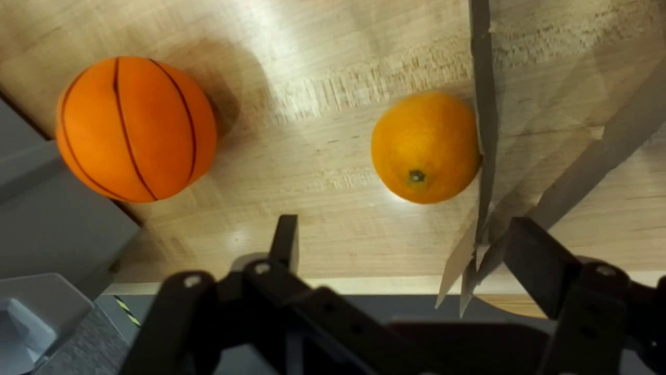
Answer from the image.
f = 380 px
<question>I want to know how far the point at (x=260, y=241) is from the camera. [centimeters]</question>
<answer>31.8</answer>
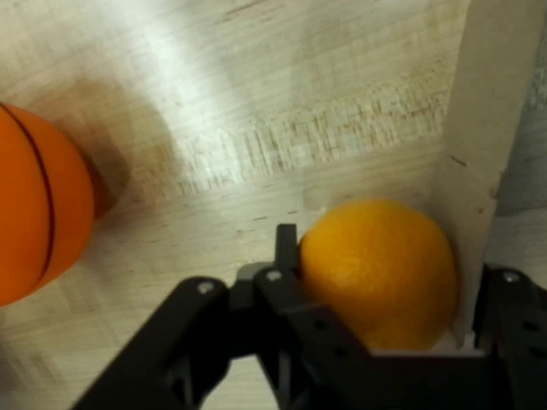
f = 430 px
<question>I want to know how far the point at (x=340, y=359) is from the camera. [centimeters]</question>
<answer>8.3</answer>
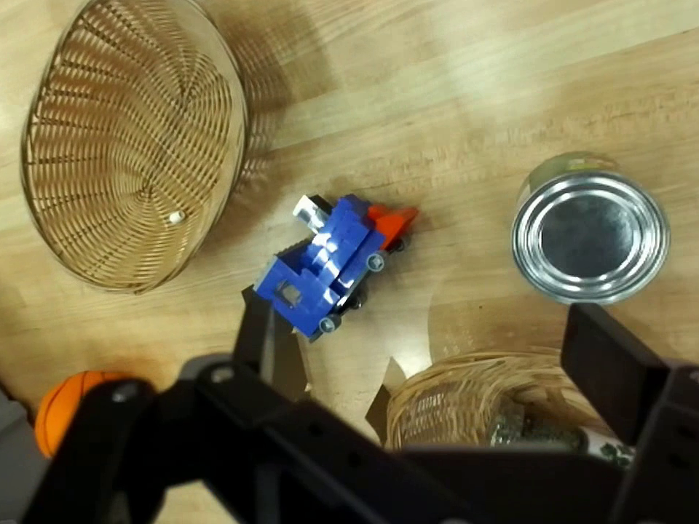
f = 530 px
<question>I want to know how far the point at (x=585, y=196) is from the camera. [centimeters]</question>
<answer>25.2</answer>
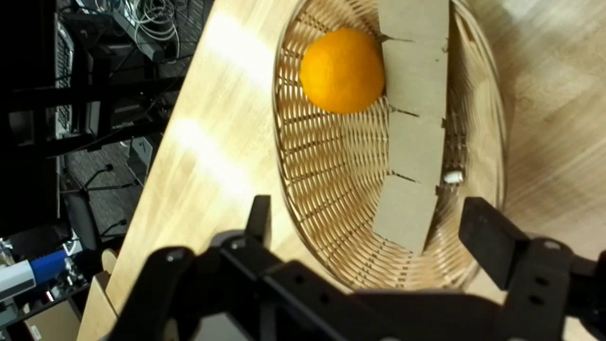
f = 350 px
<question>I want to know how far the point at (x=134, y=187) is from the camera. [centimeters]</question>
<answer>272.5</answer>
